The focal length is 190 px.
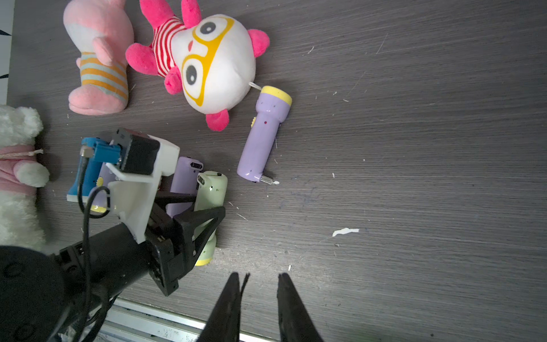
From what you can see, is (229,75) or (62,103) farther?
(62,103)

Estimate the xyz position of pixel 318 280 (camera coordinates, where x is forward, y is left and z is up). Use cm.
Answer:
(26.0, -7.5, -13.7)

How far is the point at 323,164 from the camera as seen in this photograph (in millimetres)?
267

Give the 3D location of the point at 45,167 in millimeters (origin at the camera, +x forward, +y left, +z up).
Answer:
(410, 469, 10)

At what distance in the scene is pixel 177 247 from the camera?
19.5 cm

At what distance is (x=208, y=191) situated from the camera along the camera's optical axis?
0.252 metres

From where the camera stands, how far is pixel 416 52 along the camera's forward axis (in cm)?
24.1

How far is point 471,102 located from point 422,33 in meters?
0.099

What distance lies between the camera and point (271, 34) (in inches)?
11.84

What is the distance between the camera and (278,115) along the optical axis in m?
0.253

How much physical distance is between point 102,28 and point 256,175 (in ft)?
1.072

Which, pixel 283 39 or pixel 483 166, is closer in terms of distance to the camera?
pixel 483 166

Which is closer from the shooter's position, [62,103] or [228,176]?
[228,176]

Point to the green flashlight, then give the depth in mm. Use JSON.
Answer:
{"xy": [213, 184], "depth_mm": 253}

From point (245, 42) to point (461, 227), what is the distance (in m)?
0.329

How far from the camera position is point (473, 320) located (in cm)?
21.1

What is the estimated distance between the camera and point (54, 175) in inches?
17.38

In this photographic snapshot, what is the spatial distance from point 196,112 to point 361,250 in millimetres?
322
